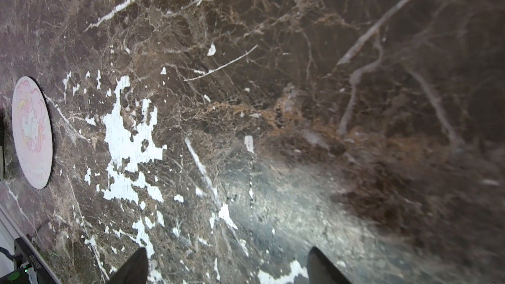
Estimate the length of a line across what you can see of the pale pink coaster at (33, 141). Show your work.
Actual size ~ 17.6 cm
Opposite edges: (22, 77), (41, 188)
Apparent size = sqrt((41 - 22)**2 + (188 - 77)**2) = 113 px
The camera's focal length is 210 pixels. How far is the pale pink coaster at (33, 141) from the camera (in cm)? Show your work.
Depth = focal length * actual size / apparent size = 210 * 17.6 / 113 = 32.7 cm
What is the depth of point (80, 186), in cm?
28.4
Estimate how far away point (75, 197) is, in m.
0.293
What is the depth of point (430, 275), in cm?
10.0
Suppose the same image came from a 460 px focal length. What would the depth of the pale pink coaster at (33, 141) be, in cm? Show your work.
Depth = focal length * actual size / apparent size = 460 * 17.6 / 113 = 71.6 cm
